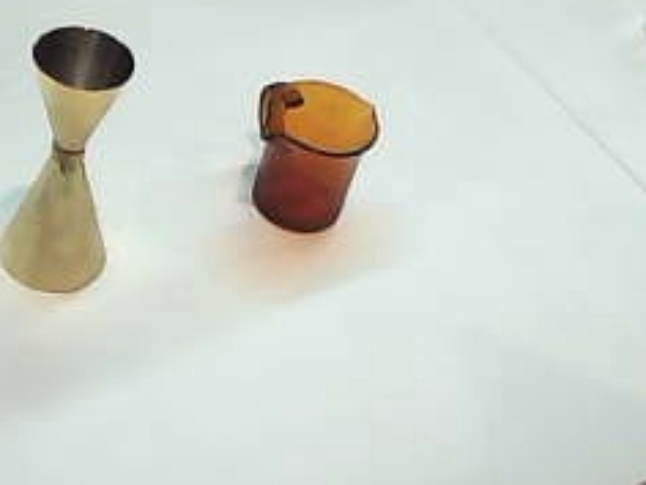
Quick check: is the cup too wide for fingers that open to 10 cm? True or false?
False
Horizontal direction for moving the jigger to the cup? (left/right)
Right
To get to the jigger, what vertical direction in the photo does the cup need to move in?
Down
